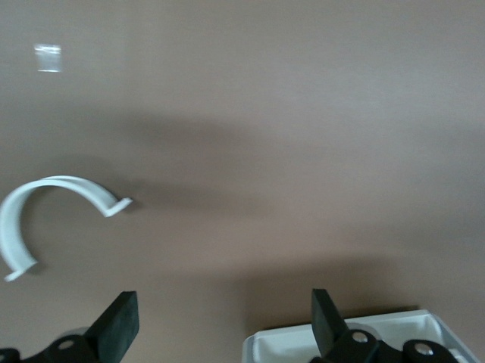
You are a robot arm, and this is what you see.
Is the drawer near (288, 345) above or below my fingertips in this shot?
below

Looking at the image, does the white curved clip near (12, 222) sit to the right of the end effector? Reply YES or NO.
NO

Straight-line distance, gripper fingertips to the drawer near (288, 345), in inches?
12.8 inches

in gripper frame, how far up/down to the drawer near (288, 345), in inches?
down by 7.7 inches

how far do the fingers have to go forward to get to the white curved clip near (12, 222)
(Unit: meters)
0.224 meters

